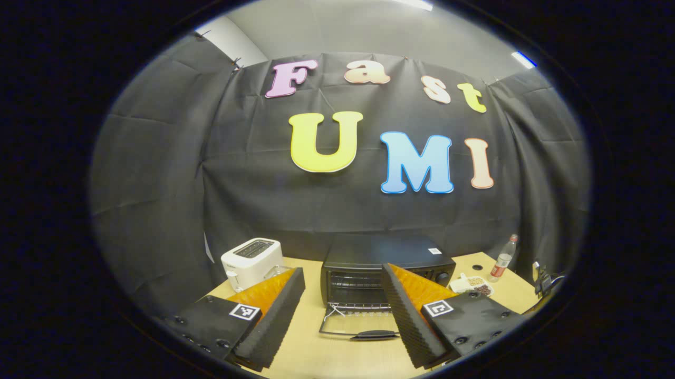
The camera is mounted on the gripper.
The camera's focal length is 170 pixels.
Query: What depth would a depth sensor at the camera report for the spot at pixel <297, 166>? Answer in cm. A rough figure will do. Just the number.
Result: 69
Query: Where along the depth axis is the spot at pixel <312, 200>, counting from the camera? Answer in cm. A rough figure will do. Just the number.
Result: 70
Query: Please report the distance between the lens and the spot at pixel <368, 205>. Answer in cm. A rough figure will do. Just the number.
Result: 69
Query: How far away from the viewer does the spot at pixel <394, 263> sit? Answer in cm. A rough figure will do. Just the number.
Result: 36
